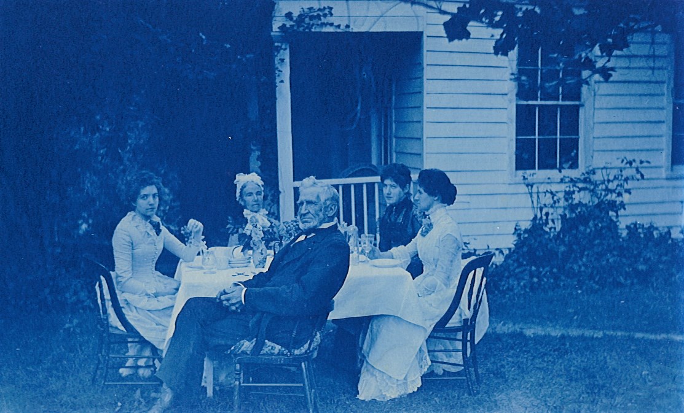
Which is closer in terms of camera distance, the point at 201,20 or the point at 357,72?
the point at 201,20

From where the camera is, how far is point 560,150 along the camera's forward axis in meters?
6.68

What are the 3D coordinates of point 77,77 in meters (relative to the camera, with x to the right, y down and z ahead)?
(-2.23, -1.09, 5.38)

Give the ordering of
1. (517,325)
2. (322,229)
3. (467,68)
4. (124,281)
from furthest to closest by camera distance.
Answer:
(467,68)
(517,325)
(124,281)
(322,229)

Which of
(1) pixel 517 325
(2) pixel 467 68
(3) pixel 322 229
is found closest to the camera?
(3) pixel 322 229

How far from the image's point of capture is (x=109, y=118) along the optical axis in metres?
5.56

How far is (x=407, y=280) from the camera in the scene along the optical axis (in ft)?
12.4

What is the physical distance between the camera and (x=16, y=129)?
5.33 meters

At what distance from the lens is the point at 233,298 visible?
329 cm

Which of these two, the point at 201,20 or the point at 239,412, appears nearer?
the point at 239,412

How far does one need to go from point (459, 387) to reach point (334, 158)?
406cm

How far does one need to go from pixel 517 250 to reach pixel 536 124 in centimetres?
133

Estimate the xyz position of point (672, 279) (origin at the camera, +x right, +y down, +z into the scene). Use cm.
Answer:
(340, 75, 657)

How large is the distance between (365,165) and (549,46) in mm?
2108

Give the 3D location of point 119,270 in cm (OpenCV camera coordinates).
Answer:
(-141, 41, 405)

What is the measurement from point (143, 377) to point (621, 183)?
5.09 m

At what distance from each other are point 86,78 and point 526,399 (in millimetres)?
4274

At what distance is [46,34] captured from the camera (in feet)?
16.9

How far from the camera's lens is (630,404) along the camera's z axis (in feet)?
12.6

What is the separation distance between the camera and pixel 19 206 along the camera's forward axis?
18.1 feet

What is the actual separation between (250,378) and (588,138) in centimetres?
453

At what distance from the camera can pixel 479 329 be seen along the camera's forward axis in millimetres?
4258
